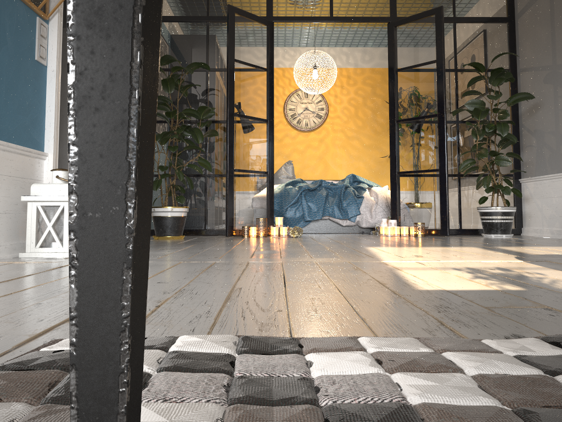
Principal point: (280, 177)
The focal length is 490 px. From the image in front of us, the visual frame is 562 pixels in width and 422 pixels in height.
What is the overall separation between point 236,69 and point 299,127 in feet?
10.2

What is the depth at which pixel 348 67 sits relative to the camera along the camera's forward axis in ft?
26.3

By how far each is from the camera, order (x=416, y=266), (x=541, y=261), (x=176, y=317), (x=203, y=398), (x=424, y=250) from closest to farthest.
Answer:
(x=203, y=398) < (x=176, y=317) < (x=416, y=266) < (x=541, y=261) < (x=424, y=250)

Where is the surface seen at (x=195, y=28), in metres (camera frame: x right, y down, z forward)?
(-0.94, -1.63, 5.30)

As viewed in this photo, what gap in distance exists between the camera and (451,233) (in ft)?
16.9

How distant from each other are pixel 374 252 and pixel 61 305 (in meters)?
2.01

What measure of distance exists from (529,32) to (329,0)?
2112 mm

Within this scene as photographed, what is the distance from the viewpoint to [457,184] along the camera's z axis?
17.1ft

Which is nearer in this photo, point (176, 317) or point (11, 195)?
point (176, 317)

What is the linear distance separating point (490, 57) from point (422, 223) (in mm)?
2073

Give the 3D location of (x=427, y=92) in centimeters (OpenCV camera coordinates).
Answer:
(150, -88, 497)

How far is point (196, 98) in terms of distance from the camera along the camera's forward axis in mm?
5241

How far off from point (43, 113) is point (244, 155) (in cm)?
224

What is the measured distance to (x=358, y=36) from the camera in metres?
7.54

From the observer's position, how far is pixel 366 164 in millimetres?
7883

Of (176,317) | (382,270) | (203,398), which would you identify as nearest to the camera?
(203,398)

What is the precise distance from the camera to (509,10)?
5.35 metres

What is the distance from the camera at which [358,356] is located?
69cm

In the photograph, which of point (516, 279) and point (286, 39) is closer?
point (516, 279)

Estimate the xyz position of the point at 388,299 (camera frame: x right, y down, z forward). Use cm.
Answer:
(28, 32, 129)

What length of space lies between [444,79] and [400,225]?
1547mm

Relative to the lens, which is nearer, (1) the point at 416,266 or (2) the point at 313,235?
(1) the point at 416,266

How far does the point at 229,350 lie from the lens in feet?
2.38
